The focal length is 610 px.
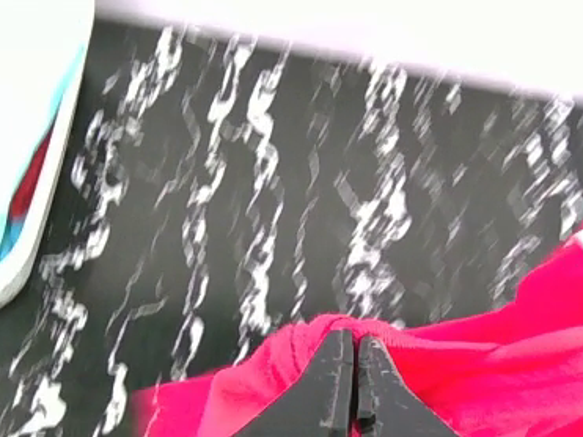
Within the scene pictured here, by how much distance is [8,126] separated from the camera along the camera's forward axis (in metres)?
0.493

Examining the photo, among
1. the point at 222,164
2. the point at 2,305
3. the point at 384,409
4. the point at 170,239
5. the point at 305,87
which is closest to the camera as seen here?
the point at 384,409

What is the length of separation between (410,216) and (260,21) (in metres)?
0.262

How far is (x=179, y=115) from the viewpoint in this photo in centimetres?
65.4

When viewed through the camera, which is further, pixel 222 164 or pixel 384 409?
pixel 222 164

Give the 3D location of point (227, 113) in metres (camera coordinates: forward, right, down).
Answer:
(0.661, -0.065, -0.107)

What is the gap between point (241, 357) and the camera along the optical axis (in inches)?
21.57

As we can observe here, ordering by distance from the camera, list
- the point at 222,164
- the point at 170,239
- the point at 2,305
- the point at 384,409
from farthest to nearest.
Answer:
1. the point at 222,164
2. the point at 170,239
3. the point at 2,305
4. the point at 384,409

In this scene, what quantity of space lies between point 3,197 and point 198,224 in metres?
0.177

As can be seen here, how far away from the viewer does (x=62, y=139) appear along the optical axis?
0.531m

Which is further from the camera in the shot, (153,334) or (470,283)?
(470,283)

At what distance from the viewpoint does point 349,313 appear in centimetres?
57.7

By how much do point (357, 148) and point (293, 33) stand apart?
0.145 metres

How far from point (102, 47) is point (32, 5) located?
0.410ft

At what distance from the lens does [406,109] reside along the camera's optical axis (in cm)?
69.1

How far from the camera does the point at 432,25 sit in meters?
0.648

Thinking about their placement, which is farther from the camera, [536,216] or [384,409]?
[536,216]

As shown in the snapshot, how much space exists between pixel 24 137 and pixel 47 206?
61 millimetres

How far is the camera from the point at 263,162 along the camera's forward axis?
640mm

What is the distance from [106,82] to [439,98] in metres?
0.359

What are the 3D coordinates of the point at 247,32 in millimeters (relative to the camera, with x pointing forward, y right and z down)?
(694, -45, -201)

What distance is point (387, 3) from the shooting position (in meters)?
0.631

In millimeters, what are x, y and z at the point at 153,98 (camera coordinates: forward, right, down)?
(659, -139, -121)
